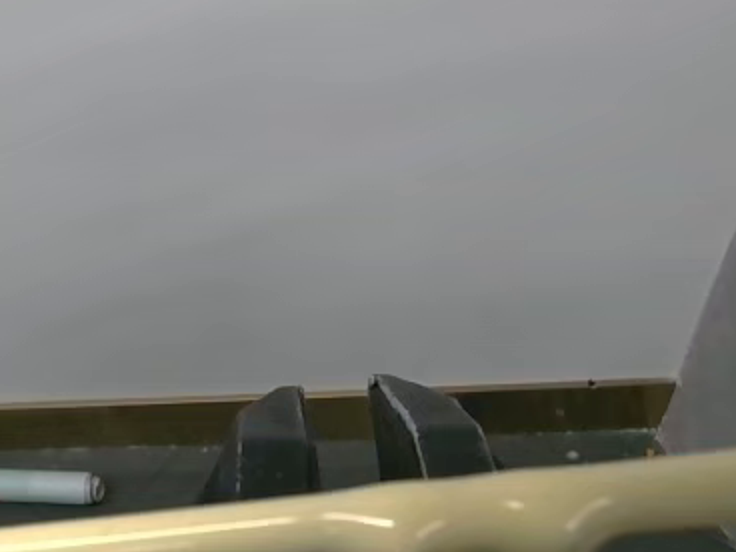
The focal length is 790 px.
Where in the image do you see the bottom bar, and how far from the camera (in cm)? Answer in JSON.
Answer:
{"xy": [129, 541], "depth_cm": 5.9}

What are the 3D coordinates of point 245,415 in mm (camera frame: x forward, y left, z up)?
(87, 14, -16)

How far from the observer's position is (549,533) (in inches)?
2.64

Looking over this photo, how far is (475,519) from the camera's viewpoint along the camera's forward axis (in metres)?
0.067

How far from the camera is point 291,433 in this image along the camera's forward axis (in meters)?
0.080

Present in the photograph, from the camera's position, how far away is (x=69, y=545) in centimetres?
5.9

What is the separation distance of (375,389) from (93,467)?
1.059 metres

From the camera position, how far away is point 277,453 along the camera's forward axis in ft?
0.251

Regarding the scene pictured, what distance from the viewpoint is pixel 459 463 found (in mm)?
79

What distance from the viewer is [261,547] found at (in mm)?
61

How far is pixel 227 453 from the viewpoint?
0.080 metres

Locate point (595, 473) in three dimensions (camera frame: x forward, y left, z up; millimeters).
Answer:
(71, -20, -18)
